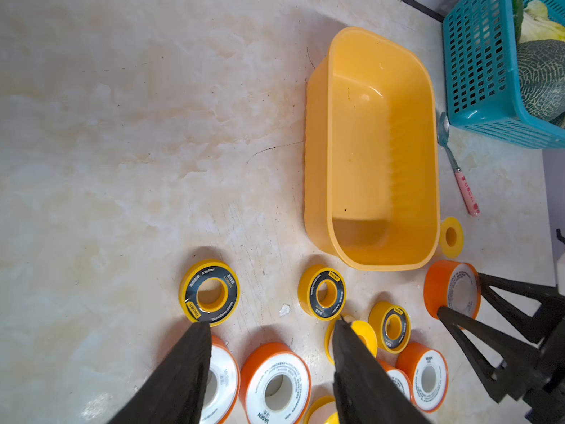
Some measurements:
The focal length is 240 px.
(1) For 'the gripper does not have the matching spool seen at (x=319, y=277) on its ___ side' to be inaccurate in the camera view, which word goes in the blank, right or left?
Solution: Right.
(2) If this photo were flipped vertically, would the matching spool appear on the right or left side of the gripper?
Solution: Right.
